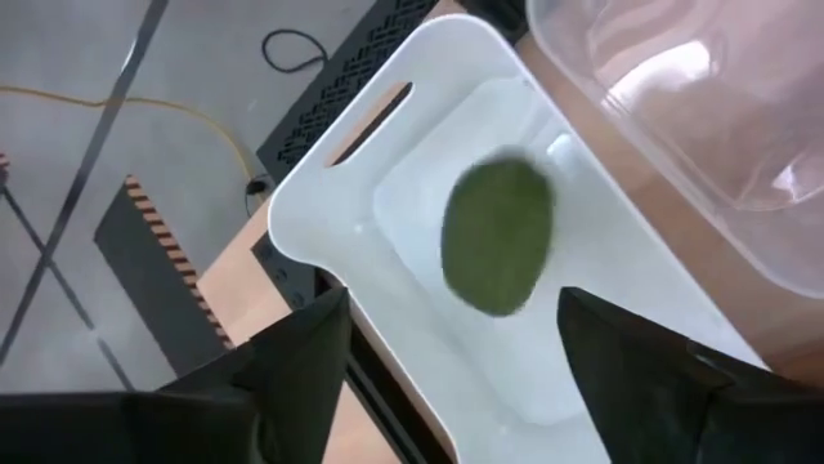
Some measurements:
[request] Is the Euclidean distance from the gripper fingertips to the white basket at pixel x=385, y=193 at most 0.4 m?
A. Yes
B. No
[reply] A
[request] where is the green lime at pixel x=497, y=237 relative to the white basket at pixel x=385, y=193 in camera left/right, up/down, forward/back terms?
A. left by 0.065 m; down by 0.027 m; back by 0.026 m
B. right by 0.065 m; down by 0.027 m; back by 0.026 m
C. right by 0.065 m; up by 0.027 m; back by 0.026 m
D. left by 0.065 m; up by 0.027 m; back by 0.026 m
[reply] B
